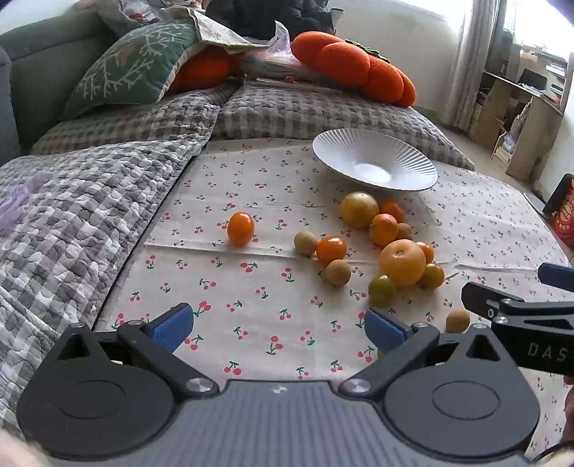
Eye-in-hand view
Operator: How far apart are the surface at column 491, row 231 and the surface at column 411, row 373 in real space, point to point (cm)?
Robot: Approximately 44.4 cm
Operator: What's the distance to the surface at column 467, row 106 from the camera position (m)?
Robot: Approximately 1.707 m
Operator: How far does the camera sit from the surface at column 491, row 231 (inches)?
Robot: Approximately 13.8 in
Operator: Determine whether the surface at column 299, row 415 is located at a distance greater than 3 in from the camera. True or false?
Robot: False
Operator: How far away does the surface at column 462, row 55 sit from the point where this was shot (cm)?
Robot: Approximately 141.6 cm
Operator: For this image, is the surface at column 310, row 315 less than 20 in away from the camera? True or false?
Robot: True
